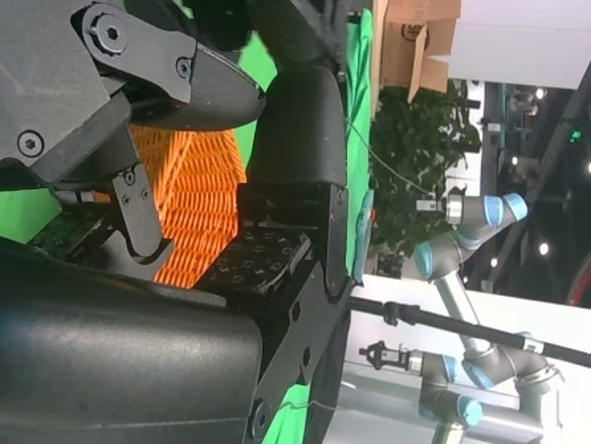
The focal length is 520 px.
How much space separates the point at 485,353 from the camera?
1.647 metres

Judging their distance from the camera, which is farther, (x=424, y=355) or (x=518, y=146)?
(x=518, y=146)

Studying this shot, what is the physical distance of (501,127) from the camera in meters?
5.594

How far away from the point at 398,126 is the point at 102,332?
424.6cm

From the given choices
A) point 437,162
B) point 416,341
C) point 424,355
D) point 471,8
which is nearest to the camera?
point 424,355

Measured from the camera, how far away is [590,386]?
183.0 cm

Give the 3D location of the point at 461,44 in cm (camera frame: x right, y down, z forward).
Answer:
(81.0, -86.8, 252.1)

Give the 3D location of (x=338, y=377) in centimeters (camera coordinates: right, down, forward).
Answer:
(11.4, 41.8, 141.1)

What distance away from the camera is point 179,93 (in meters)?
0.140

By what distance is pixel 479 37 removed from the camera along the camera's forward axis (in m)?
2.476

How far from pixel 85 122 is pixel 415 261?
1.678m

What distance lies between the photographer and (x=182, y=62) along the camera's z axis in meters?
0.138

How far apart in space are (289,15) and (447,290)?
158.0 cm

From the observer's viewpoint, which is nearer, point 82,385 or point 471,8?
point 82,385

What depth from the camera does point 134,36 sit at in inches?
4.72

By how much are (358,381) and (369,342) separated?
12.3 cm

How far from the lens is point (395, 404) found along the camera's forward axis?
1.615 m

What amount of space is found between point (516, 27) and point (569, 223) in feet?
12.291

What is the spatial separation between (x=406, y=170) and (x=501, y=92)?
2.039 meters

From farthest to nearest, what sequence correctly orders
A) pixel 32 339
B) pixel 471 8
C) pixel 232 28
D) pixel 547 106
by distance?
pixel 547 106 > pixel 471 8 > pixel 232 28 > pixel 32 339

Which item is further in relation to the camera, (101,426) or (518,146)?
(518,146)

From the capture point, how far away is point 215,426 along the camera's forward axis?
10.8 centimetres

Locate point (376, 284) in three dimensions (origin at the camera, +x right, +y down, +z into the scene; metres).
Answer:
(0.321, 0.247, 2.082)
